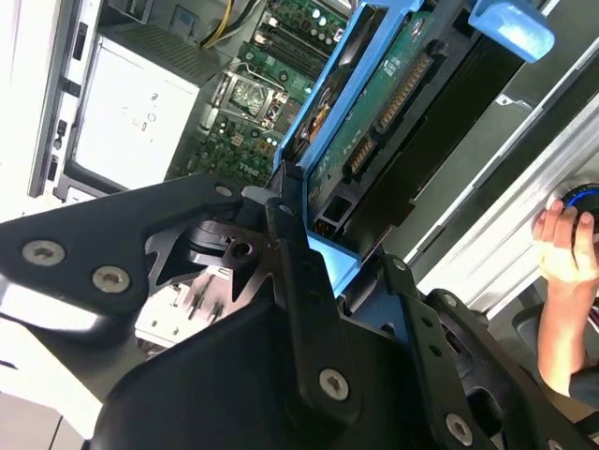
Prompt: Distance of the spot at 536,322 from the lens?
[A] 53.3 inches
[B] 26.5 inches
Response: B

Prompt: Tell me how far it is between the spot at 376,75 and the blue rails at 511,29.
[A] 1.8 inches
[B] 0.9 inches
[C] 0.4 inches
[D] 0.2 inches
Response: A

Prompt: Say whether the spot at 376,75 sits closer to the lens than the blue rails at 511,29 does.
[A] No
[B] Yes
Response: A

